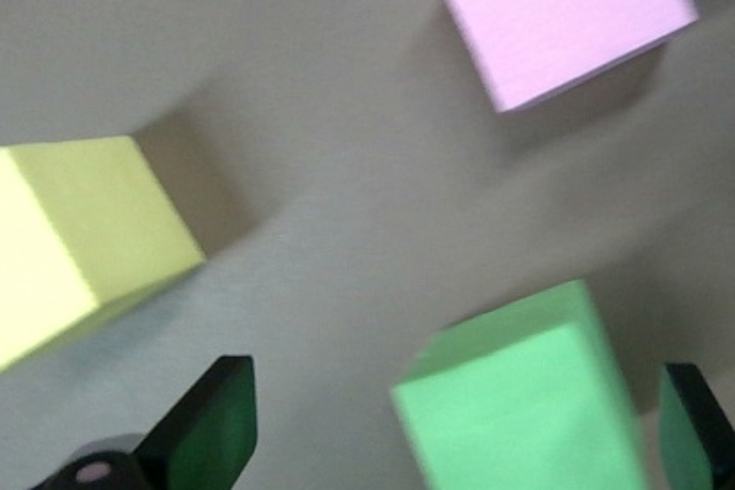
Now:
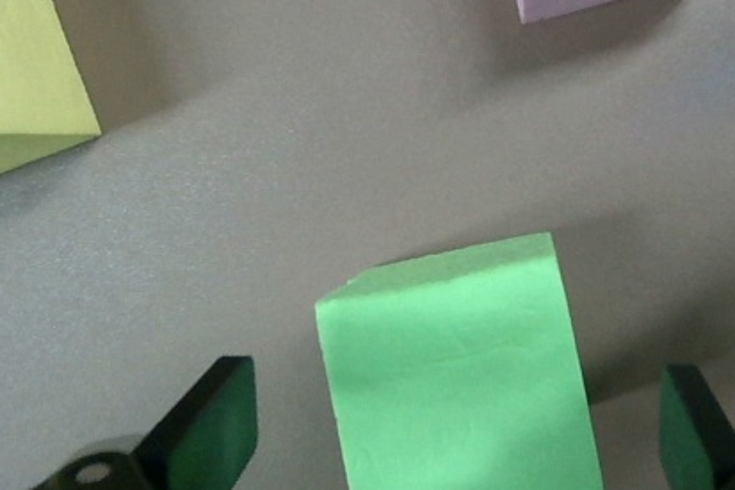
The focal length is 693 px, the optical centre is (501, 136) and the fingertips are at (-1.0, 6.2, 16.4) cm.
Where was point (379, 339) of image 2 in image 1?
[454, 398]
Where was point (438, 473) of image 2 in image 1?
out of view
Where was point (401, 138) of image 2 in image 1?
[442, 221]
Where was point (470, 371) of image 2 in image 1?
[525, 417]
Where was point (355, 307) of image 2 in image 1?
[430, 375]
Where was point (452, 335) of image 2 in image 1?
[507, 392]
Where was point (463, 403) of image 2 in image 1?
[524, 439]
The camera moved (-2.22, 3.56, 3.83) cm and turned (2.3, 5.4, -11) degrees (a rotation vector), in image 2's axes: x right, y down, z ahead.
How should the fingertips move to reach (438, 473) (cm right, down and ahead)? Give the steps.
Match in image 1: out of view, so can't triangulate
Depth by eye ~ 16.3 cm
Right of the camera = (x - centre x) * depth / focal length = (438 - 501) * 16.3 / 693 = -1.5 cm
Down from the camera = (y - centre y) * depth / focal length = (473 - 136) * 16.3 / 693 = 7.9 cm
Offset = (right, down, depth) - fingertips = (-1.5, 7.9, 16.3) - (-1.0, 6.2, 16.4) = (-0.5, 1.7, -0.1) cm
Would the fingertips close on that exact spot? maybe
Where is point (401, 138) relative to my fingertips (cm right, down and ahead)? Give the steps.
Match in image 1: (442, 221)
Lens distortion: small
Without the rotation = (442, 221) rotated by (-2.3, -5.4, 11) degrees = (357, 231)
Parallax in y = 231 - 138 = 93 px
Pixels from centre = 231 - 136 = 95 px
Depth = (focal length * move down - pixels from centre * move ahead) / parallax = (693 * 3.56 - 95 * 3.83) / 93 = (2467.08 - 363.85) / 93 = 2103.23 / 93 = 22.6 cm
Right of the camera = (x - centre x) * depth / focal length = (401 - 501) * 22.6 / 693 = -3.3 cm
Down from the camera = (y - centre y) * depth / focal length = (138 - 136) * 22.6 / 693 = 0.1 cm
Offset = (right, down, depth) - fingertips = (-3.3, 0.1, 22.6) - (-1.0, 6.2, 16.4) = (-2.3, -6.1, 6.2) cm
Would the fingertips close on that exact spot? no
